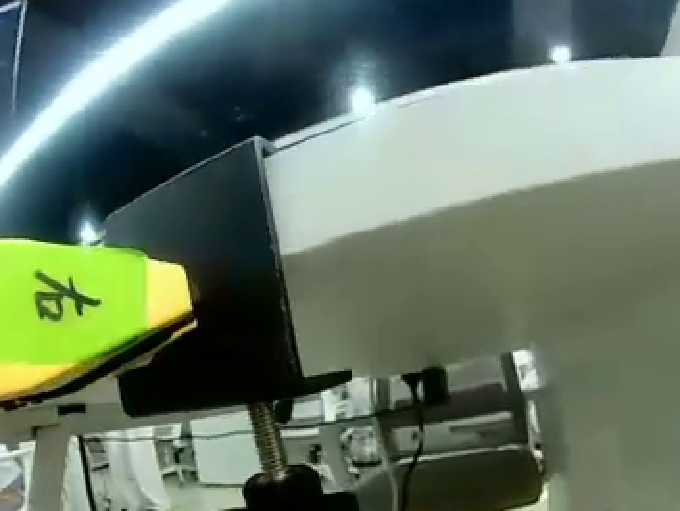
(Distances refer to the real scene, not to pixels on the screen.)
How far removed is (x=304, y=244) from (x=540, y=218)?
0.159ft

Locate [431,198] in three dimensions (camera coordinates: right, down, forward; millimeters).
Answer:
(17, -11, 72)

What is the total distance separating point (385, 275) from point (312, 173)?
0.030m

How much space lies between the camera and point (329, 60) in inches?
112.37

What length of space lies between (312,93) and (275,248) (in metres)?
3.339

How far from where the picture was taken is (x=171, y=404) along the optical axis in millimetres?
79

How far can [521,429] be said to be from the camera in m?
1.074

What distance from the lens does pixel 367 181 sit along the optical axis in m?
0.077

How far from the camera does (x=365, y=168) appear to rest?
0.255ft

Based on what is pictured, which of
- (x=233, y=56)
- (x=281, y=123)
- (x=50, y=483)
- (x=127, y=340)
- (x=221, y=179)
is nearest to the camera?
(x=127, y=340)

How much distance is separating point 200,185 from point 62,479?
63.6 centimetres

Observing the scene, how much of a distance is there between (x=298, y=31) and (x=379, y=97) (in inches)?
37.80

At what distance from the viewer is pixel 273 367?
0.239 ft

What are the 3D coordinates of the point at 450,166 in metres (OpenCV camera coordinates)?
(0.020, -0.017, 0.072)

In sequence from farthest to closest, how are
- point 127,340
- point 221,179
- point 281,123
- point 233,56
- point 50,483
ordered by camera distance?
point 281,123 → point 233,56 → point 50,483 → point 221,179 → point 127,340

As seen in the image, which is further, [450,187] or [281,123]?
[281,123]

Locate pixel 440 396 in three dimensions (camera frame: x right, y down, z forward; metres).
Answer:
(0.164, 0.217, 0.602)

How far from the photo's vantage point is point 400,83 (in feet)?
10.388

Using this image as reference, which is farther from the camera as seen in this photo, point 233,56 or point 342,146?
point 233,56

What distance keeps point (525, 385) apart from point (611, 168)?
1.257m

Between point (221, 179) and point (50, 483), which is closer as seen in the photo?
point (221, 179)

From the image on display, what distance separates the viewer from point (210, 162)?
8.7cm

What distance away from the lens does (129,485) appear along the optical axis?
6.368 feet
